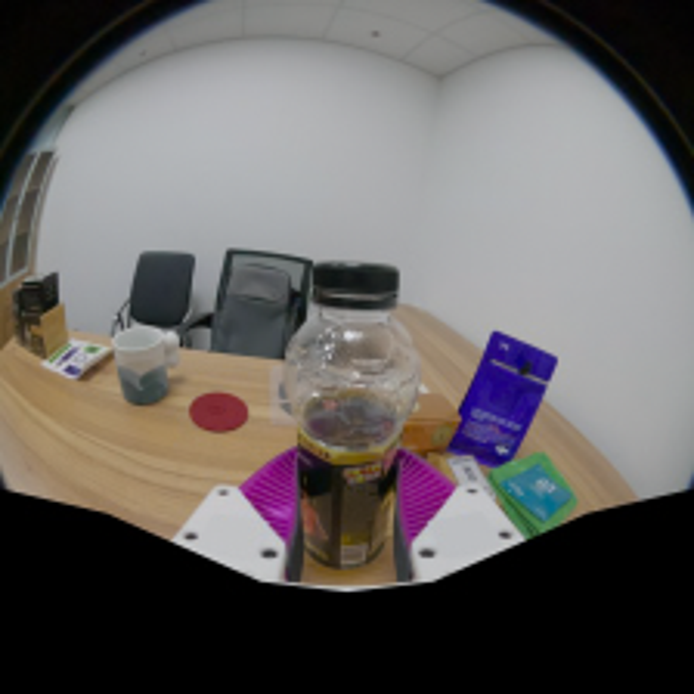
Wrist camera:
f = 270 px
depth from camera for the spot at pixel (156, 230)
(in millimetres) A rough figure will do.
roughly 1218 mm
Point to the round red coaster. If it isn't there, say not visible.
(218, 410)
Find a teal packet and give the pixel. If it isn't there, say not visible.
(540, 484)
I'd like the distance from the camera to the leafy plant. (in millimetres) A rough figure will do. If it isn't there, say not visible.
not visible
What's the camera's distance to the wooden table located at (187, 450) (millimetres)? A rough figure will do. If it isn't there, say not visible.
roughly 269 mm
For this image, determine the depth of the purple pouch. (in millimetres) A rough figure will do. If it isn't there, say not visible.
roughly 346 mm
